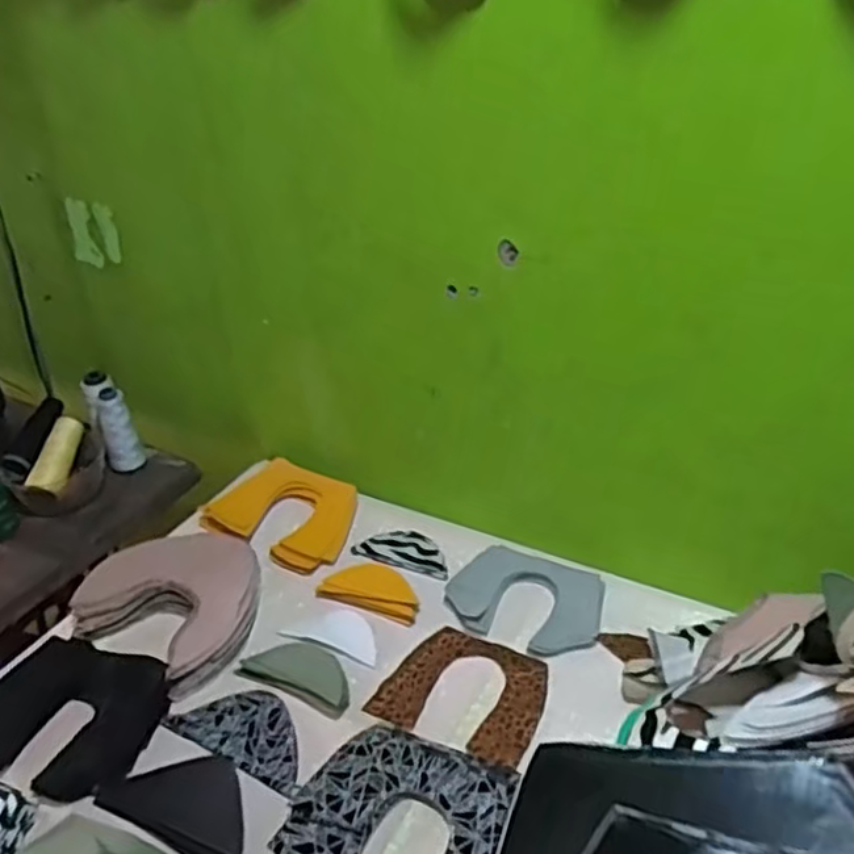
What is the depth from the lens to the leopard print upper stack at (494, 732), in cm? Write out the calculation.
Edge pixels: (379, 684), (531, 743)
Real span across the view ≈ 14.9 cm
Span in pixels = √((531 − 379)² + (743 − 684)²) = 163 px
Focal length ≈ 820 px
Distance from the camera = focal length × real span ÷ span in pixels = 820 × 14.9 ÷ 163 = 75.0 cm
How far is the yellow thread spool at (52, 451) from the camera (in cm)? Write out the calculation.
Edge pixels: (78, 419), (40, 491)
Real span across the view ≈ 10.1 cm
Span in pixels = √((78 − 40)² + (491 − 419)²) = 81 px
Distance from the camera = focal length × real span ÷ span in pixels = 820 × 10.1 ÷ 81 = 102.2 cm
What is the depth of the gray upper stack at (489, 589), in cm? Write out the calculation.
Edge pixels: (446, 584), (599, 629)
Real span across the view ≈ 16.3 cm
Span in pixels = √((599 − 446)² + (629 − 584)²) = 159 px
Distance from the camera = focal length × real span ÷ span in pixels = 820 × 16.3 ÷ 159 = 84.1 cm
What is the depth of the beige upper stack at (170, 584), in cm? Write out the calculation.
Edge pixels: (70, 613), (257, 613)
Real span across the view ≈ 19.4 cm
Span in pixels = 257 − 70 = 187 px
Distance from the camera = focal length × real span ÷ span in pixels = 820 × 19.4 ÷ 187 = 85.1 cm
